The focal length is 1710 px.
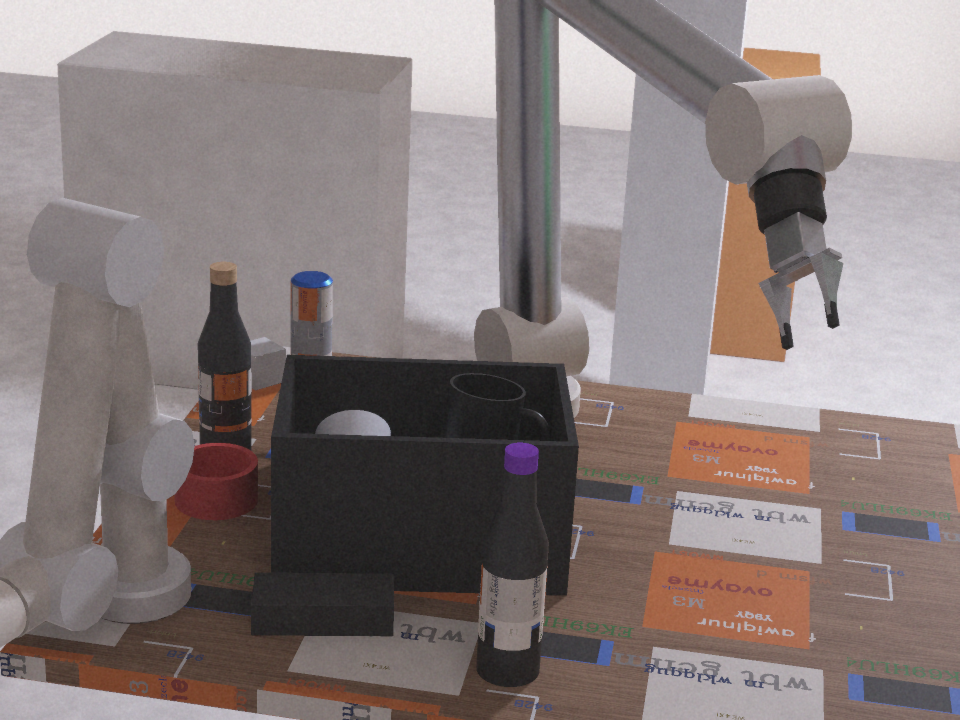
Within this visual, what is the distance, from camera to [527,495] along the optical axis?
4.997 ft

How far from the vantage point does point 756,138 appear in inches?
65.36

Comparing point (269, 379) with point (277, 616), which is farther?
point (269, 379)

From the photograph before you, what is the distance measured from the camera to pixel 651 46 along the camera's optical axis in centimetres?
178.8

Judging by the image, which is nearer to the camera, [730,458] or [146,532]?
[146,532]

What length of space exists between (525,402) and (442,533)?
21.8 centimetres

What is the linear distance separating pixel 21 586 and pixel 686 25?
87.8cm

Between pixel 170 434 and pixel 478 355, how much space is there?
0.597m

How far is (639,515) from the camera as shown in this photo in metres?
1.902

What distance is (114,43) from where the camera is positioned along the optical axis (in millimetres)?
3954

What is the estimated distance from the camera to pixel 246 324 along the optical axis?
394.2cm

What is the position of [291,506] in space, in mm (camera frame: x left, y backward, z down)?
(186, -1689, 145)

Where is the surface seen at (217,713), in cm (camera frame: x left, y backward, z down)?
(44.1, -286.6, 59.3)

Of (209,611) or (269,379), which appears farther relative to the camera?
(269,379)

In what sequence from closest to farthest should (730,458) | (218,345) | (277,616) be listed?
1. (277,616)
2. (218,345)
3. (730,458)

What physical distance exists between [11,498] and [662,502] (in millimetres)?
1967

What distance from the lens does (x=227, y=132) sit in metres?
3.766

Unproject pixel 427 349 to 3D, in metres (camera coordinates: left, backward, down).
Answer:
(0.133, -4.320, -0.027)

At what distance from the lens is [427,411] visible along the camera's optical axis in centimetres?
186.1

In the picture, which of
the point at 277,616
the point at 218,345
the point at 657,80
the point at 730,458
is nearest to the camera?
the point at 277,616

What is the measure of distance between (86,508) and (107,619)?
0.489 ft

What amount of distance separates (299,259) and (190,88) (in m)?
0.447

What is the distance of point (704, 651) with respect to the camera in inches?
65.20
